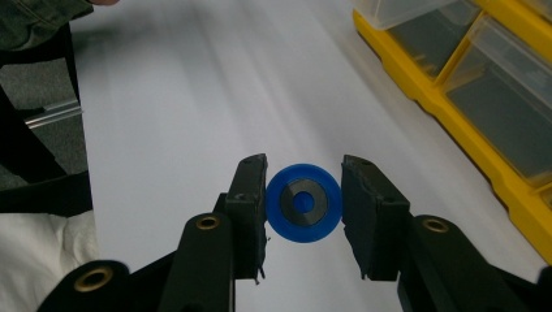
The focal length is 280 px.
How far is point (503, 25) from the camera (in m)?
0.195
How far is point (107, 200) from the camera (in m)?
0.261
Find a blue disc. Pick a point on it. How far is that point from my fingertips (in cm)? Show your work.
Where the fingertips would meet: pixel (297, 172), depth ~ 11.2 cm
Blue disc: pixel (303, 204), depth ~ 8.8 cm
Forward = object depth - fingertip depth = 8.8 - 11.2 = -2.4 cm
Right of the fingertips ~ 0.0 cm
Down from the fingertips ~ 0.9 cm
Distance = sqrt(forward**2 + right**2 + down**2) = sqrt((-2.4)**2 + 0.0**2 + 0.9**2) = 2.6 cm
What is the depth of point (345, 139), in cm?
28.3
